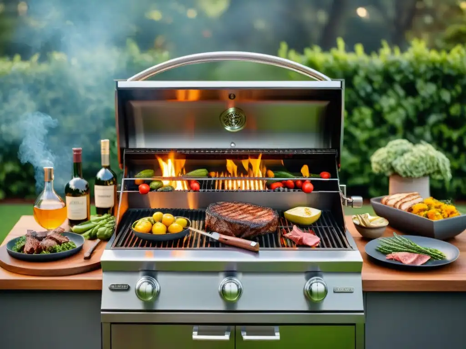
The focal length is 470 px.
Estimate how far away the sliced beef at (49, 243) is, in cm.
256.6
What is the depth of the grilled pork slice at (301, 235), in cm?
256.2
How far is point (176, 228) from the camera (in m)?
2.605
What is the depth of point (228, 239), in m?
2.512
